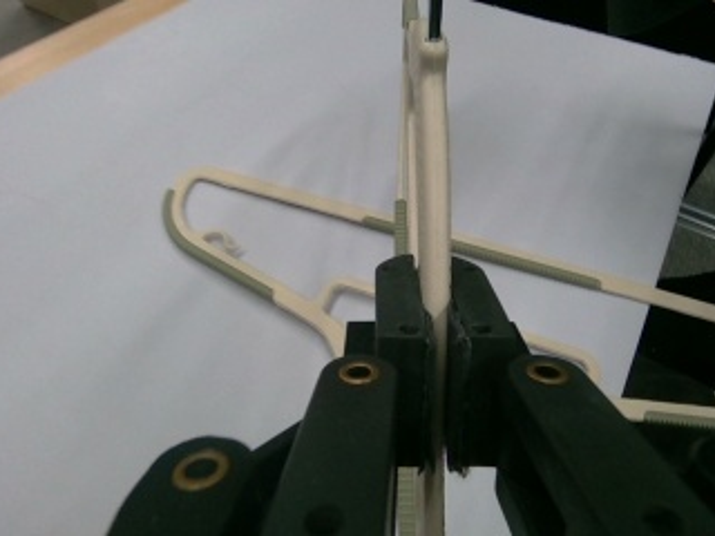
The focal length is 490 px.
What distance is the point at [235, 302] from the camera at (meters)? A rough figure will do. 0.28
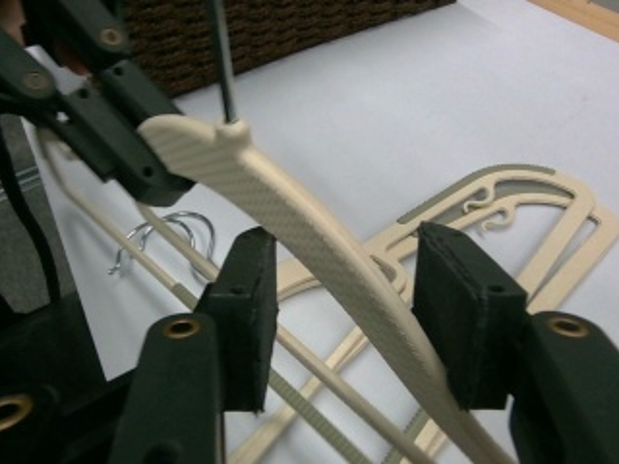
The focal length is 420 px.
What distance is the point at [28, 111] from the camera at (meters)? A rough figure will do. 0.11
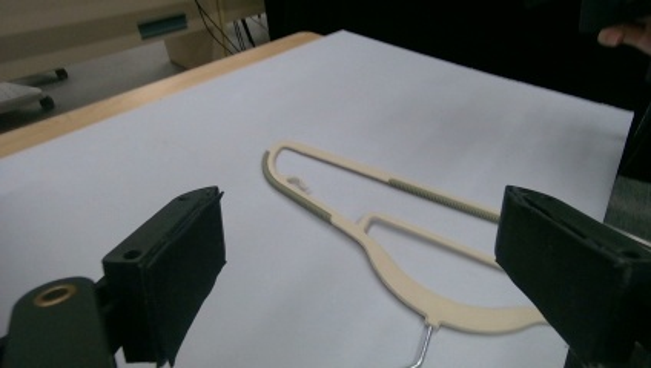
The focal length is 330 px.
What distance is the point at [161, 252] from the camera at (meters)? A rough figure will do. 0.06
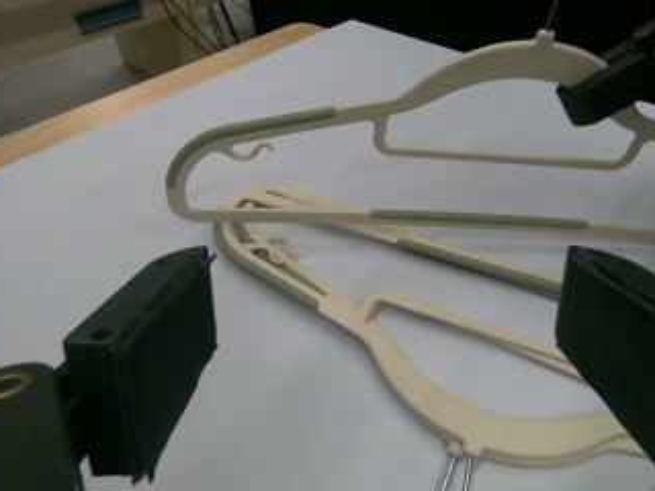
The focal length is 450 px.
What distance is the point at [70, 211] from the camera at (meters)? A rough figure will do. 0.35
